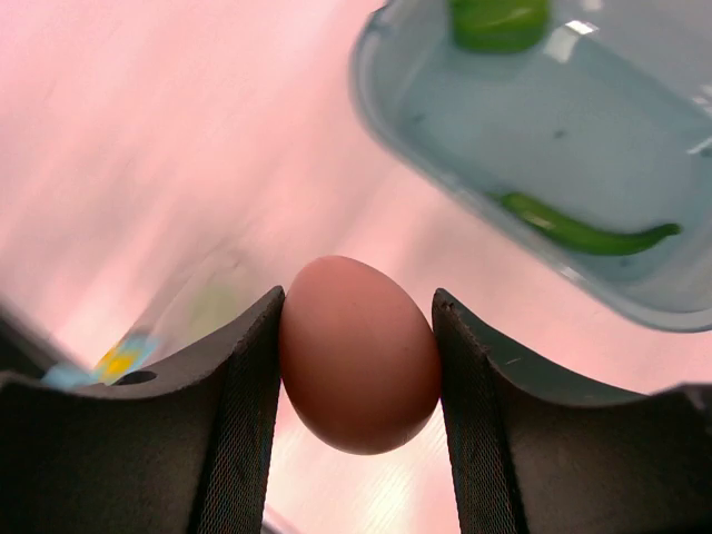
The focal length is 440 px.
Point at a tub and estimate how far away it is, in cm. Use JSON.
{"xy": [623, 134], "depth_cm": 40.2}
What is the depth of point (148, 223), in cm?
44.3
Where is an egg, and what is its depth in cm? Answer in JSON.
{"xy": [358, 373], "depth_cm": 10.8}
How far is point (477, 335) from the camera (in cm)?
9.6
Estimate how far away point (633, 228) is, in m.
0.396
